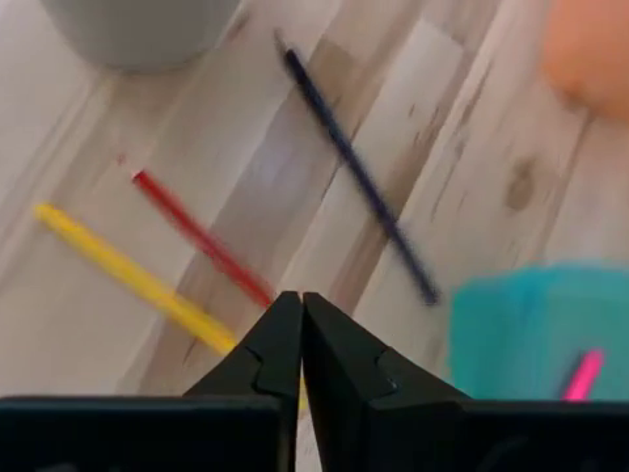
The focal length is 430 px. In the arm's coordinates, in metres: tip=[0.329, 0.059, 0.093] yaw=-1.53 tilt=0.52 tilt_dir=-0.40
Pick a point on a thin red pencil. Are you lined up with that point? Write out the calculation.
Thin red pencil: pixel (249, 282)
Going straight down, the gripper lands at: (240, 302)
Offset right in the picture ~ 0.004 m
Offset up in the picture ~ 0.010 m
Picture right, in the arm's axes = (cos(yaw), sin(yaw)) = (cos(-1.53), sin(-1.53)) = (0.041, -0.999)
Picture up, in the arm's axes = (-sin(yaw), cos(yaw)) = (0.999, 0.041)
Move = offset right * picture right + offset up * picture up = 0.004 * (0.041, -0.999) + 0.010 * (0.999, 0.041) = (0.010, -0.004) m
New position = tip + move = (0.329, 0.059) + (0.010, -0.004) = (0.339, 0.055) m
Distance to move = sqrt(0.010**2 + (-0.004)**2) = 0.011 m
Lined up (within 0.02 m)? 0.011 < 0.02, so yes
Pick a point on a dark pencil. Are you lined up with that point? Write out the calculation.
Dark pencil: pixel (313, 98)
Going straight down, the gripper lands at: (240, 302)
Offset right in the picture ~ 0.038 m
Offset up in the picture ~ 0.109 m
Picture right, in the arm's axes = (cos(yaw), sin(yaw)) = (cos(-1.53), sin(-1.53)) = (0.041, -0.999)
Picture up, in the arm's axes = (-sin(yaw), cos(yaw)) = (0.999, 0.041)
Move = offset right * picture right + offset up * picture up = 0.038 * (0.041, -0.999) + 0.109 * (0.999, 0.041) = (0.110, -0.033) m
New position = tip + move = (0.329, 0.059) + (0.110, -0.033) = (0.439, 0.026) m
Distance to move = sqrt(0.110**2 + (-0.033)**2) = 0.115 m
Lined up (within 0.02 m)? 0.115 >= 0.02, so no
